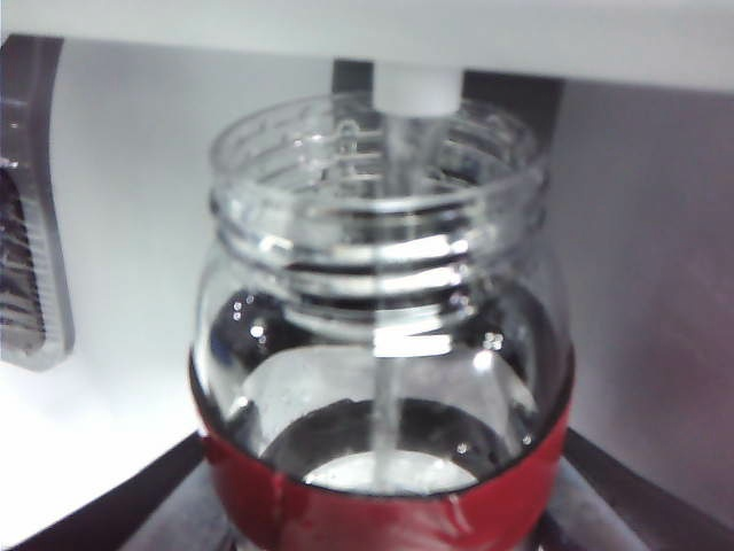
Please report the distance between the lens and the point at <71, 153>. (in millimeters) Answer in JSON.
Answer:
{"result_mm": 123}
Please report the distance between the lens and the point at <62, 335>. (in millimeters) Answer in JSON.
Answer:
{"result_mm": 131}
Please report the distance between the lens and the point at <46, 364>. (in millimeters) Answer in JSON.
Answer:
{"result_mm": 135}
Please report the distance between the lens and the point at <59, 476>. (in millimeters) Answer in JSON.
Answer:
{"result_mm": 226}
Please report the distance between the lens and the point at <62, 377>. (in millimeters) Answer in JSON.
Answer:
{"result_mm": 207}
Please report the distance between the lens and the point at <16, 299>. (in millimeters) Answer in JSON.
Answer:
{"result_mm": 129}
